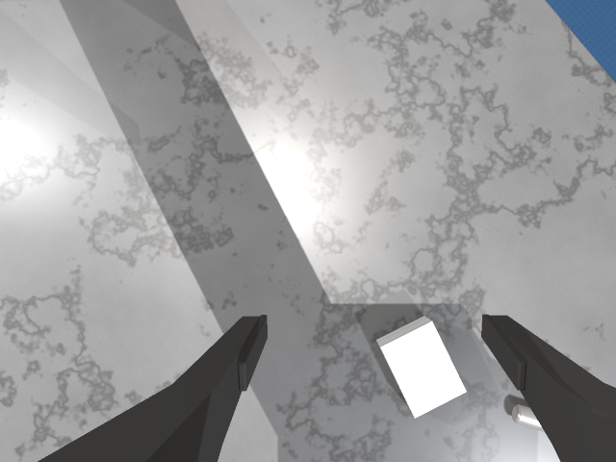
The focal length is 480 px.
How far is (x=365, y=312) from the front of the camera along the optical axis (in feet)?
0.845

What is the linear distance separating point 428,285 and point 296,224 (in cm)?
7.9

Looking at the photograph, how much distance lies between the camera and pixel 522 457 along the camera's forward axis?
9.89 inches

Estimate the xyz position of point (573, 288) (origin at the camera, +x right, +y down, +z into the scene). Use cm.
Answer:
(14.6, 3.2, 25.4)

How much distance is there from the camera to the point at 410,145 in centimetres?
26.0

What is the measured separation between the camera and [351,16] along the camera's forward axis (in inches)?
10.39

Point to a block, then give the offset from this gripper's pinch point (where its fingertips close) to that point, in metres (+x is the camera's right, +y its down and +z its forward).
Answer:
[421, 366], offset (0.034, 0.035, 0.074)

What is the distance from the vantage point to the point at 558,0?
0.969 metres

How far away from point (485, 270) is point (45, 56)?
0.263m

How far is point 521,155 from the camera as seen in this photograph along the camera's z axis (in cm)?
25.8

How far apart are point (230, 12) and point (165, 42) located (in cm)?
3.9

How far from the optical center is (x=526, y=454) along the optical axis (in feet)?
0.824

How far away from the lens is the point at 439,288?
0.841 ft

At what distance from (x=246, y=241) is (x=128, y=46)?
12.3 cm

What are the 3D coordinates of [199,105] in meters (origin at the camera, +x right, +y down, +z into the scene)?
(-0.058, -0.068, 0.265)
